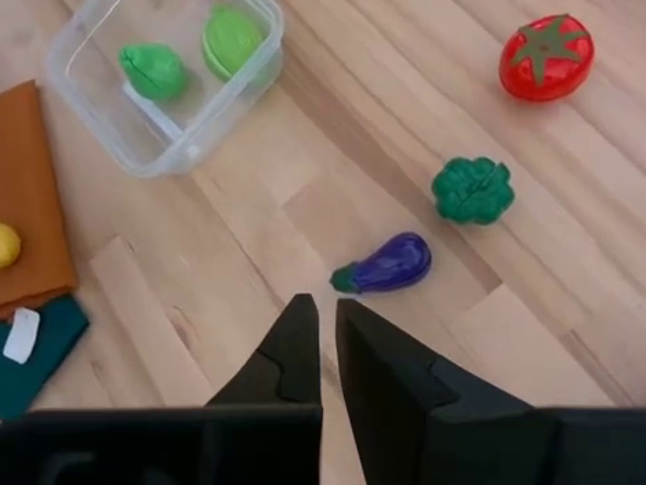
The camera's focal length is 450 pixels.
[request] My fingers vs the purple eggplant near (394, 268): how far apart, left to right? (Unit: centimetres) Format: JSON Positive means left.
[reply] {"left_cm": -7.1}
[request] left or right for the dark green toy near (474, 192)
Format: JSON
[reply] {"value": "right"}
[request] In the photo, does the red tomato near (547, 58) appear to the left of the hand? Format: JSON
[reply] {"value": false}
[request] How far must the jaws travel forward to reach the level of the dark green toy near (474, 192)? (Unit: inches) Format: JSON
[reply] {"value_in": 6.9}
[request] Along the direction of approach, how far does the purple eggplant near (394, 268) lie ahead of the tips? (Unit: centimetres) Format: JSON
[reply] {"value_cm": 19.0}
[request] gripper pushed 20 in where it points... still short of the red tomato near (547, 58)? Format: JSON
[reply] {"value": false}
